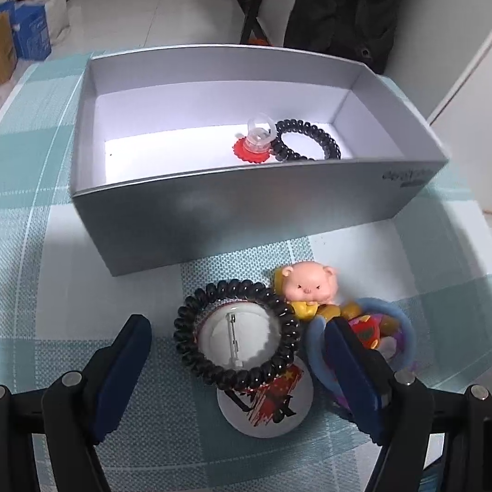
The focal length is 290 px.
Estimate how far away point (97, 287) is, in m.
0.124
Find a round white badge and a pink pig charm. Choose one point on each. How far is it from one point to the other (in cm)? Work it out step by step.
Round white badge: pixel (271, 411), depth ≈ 10.6 cm
Pink pig charm: pixel (307, 281), depth ≈ 12.3 cm
Offset across the image ≈ 5.7 cm
Depth offset = 12.3 - 10.6 = 1.7 cm
Straight-line distance = sqrt(offset across the image^2 + depth offset^2) = sqrt(5.7^2 + 1.7^2) = 5.9 cm
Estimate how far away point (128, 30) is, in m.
1.038
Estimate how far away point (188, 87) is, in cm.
15.0
